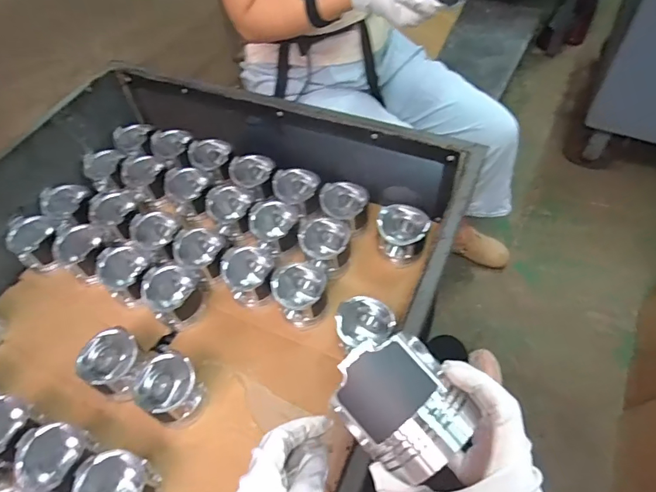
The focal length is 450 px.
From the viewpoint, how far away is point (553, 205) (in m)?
1.39

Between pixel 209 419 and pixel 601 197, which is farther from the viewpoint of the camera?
pixel 601 197

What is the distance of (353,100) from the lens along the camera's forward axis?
87.1 cm

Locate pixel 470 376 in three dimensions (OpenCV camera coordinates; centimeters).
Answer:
(9.5, 8.7, 30.1)

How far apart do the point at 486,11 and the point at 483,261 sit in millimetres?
992

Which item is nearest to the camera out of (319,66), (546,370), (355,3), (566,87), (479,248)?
(355,3)

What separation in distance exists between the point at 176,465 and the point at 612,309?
3.853 ft

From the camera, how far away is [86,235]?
30.77 inches

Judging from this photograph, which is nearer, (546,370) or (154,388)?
(154,388)

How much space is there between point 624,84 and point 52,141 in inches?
55.21

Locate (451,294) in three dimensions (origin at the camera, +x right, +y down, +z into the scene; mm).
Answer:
(338, 132, 1244)

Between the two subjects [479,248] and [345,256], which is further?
[479,248]

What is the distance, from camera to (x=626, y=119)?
4.310 ft

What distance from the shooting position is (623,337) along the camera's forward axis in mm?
1212

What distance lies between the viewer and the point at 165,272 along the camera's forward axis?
0.73 metres

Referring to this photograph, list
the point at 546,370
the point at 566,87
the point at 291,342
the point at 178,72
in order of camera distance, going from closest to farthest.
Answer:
1. the point at 291,342
2. the point at 546,370
3. the point at 566,87
4. the point at 178,72

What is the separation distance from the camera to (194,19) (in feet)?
7.38

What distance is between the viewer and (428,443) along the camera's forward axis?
30.0 cm

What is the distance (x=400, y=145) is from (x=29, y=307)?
0.69 m

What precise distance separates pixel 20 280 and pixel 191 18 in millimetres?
1858

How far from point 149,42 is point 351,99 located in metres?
1.83

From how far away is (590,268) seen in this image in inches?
50.53

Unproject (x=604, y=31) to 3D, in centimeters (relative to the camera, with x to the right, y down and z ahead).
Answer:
(107.5, -83.2, 175.9)
